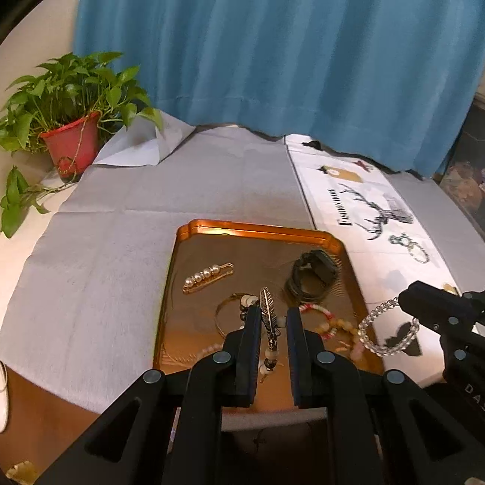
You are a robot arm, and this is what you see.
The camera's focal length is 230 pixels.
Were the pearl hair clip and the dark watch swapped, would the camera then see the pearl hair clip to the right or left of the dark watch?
Right.
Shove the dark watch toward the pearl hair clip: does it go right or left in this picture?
Left.
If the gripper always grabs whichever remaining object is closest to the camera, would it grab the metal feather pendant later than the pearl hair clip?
No.
